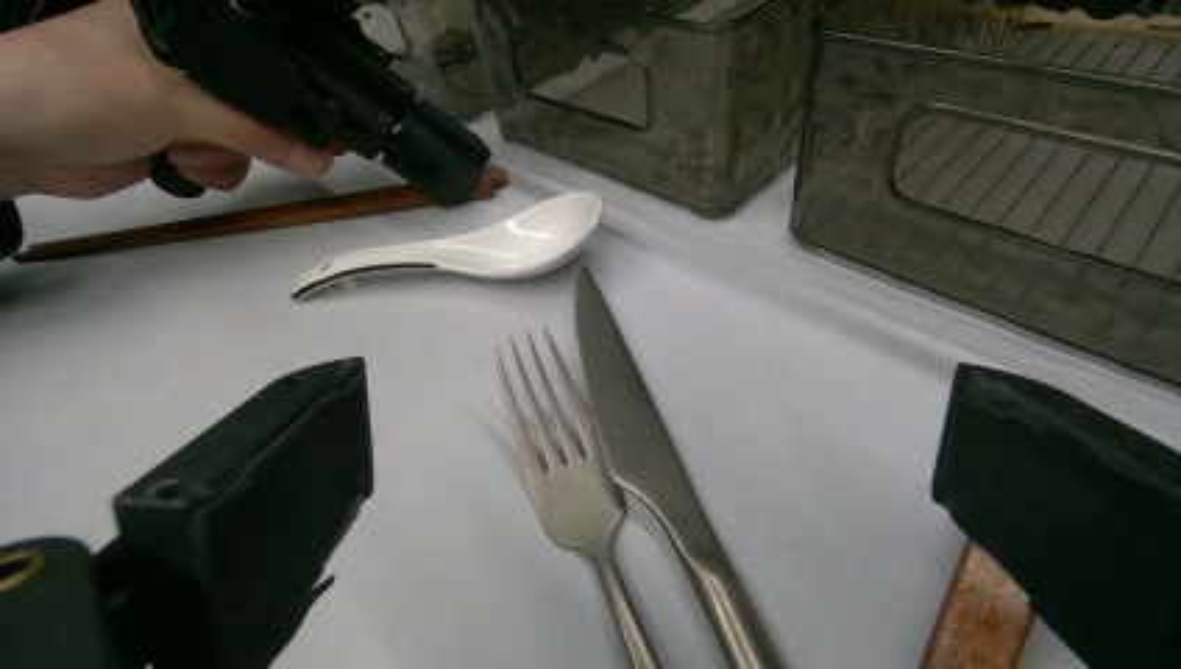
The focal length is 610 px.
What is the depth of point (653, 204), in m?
0.26
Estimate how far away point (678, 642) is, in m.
0.14
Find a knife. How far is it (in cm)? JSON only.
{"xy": [650, 472], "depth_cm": 16.6}
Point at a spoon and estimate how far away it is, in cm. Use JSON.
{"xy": [513, 249], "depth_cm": 23.4}
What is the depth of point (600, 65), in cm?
24.2
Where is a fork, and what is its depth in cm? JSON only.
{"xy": [575, 494], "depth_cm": 16.5}
